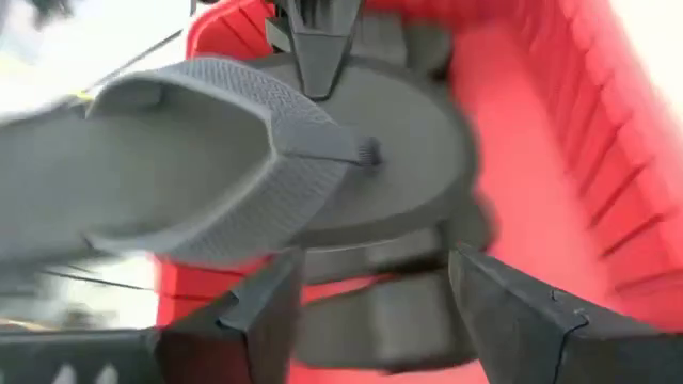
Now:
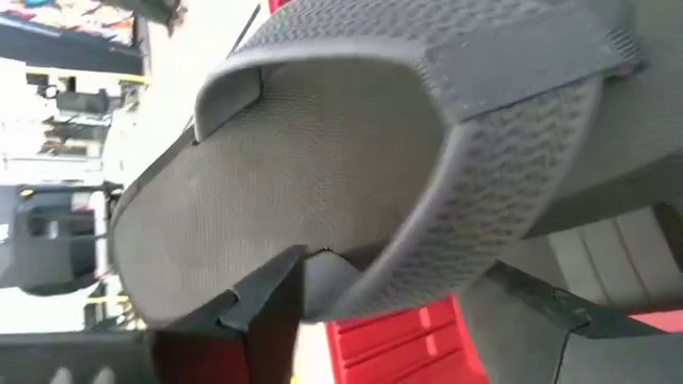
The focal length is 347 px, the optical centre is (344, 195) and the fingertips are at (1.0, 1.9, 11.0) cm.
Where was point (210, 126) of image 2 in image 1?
[104, 110]
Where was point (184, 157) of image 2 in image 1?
[65, 124]
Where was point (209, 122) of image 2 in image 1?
[105, 107]
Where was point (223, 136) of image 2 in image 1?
[113, 121]
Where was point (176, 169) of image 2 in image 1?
[53, 131]
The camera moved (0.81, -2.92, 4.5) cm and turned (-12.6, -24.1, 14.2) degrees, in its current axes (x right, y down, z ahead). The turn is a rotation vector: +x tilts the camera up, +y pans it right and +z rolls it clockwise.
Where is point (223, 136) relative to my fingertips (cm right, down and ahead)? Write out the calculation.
In image 1: (113, 121)
Lens distortion: small
Corrected for the turn = (113, 121) rotated by (12.6, 24.1, -14.2) degrees = (261, 93)
Disparity in y = 93 − 136 = -43 px
Pixels from centre = 93 − 195 = -102 px
Depth = (focal length × move down − pixels from centre × move ahead) / disparity = (347 × (-2.92) − (-102) × 4.5) / (-43) = (-1013.24 − (-459)) / (-43) = -554.24 / (-43) = 12.9 cm
Right of the camera = (x − centre x) × depth / focal length = (223 − 344) × 12.9 / 347 = -4.5 cm
Down from the camera = (y − centre y) × depth / focal length = (136 − 195) × 12.9 / 347 = -2.2 cm
Offset = (right, down, depth) − fingertips = (-4.5, -2.2, 12.9) − (1.0, 1.9, 11.0) = (-5.5, -4.1, 1.9) cm
Would the fingertips close on that exact spot? no
